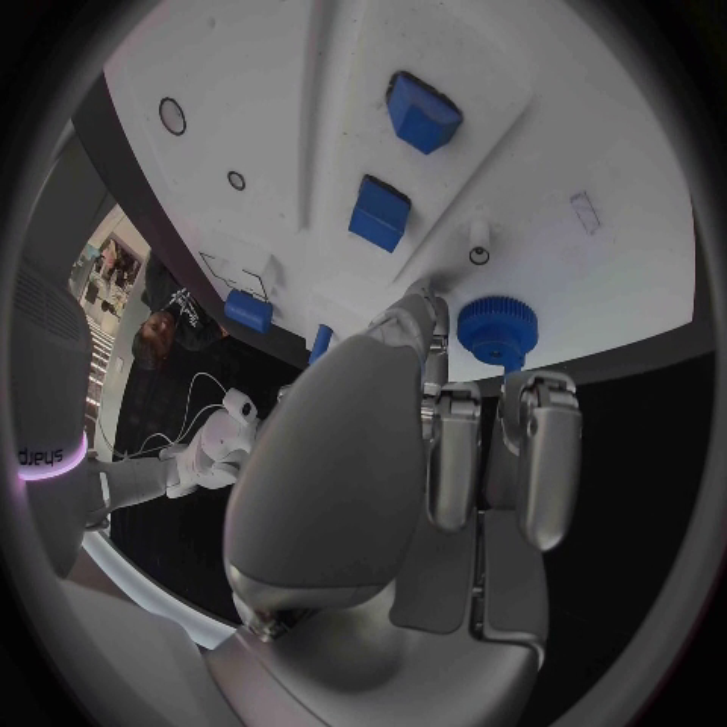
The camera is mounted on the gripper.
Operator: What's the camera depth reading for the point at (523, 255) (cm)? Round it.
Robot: It's roughly 8cm from the lens.
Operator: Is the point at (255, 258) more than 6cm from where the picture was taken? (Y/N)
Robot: Y
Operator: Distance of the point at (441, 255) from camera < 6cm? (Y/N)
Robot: N
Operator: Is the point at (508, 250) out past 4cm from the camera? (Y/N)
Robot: Y
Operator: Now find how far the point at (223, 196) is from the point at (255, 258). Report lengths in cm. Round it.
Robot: They're about 5cm apart.
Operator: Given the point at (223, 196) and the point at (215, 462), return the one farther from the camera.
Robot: That's the point at (215, 462).
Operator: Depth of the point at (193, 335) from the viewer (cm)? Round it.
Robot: About 95cm.
